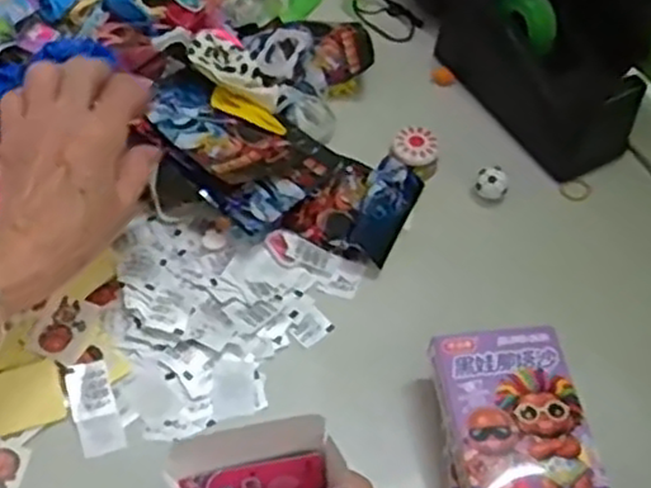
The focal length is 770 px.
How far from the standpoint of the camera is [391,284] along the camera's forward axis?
49.0 centimetres

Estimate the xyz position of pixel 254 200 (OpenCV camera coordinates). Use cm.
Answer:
(-4.5, -2.7, 48.1)

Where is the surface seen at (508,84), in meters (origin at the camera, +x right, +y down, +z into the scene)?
(0.130, -0.114, 0.563)

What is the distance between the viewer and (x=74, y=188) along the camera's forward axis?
376 mm

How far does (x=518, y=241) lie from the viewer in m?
0.524

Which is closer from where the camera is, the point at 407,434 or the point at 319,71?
the point at 407,434

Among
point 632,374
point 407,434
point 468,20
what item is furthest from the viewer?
point 468,20

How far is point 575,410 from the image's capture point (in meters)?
0.399

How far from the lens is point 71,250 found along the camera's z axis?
370 mm

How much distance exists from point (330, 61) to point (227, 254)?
0.608 ft

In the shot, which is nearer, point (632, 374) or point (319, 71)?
point (632, 374)

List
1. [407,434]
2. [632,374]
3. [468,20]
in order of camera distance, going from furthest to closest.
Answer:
[468,20] → [632,374] → [407,434]

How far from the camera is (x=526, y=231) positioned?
52.8cm

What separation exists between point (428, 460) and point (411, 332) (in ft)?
0.261

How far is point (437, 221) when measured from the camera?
520 mm

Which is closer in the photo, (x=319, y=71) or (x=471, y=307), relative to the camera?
(x=471, y=307)

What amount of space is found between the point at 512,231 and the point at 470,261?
39mm

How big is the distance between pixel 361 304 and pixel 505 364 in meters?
0.102

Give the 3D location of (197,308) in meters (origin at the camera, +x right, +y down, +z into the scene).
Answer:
(-0.076, 0.038, 0.452)

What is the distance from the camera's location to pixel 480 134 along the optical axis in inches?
22.33

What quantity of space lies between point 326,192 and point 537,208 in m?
0.142

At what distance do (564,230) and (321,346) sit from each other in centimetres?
18.8

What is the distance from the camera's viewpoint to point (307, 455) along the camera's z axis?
335 millimetres
